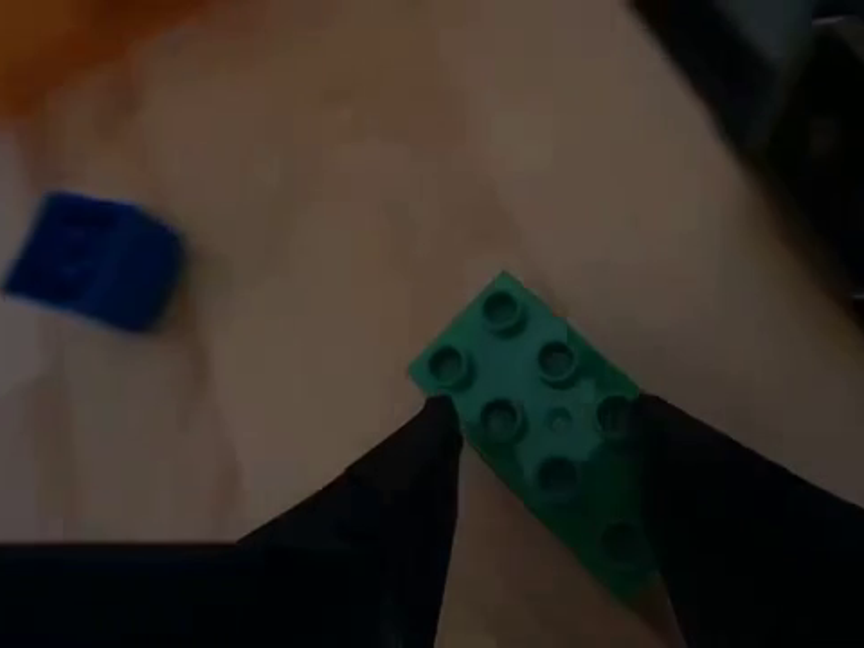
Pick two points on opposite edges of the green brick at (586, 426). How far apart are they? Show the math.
Actual span: about 3.2 cm
Edges: (515, 494), (632, 383)
Span in the image = sqrt((632 - 515)^2 + (494 - 383)^2) = 161 px
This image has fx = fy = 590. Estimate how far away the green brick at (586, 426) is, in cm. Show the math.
Distance = focal length * actual span / span in the image = 590 * 3.2 / 161 = 11.7 cm
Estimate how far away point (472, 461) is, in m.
0.130
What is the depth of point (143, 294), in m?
0.155
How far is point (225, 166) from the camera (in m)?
0.169
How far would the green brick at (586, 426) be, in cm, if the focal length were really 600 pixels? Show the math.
Distance = focal length * actual span / span in the image = 600 * 3.2 / 161 = 11.9 cm
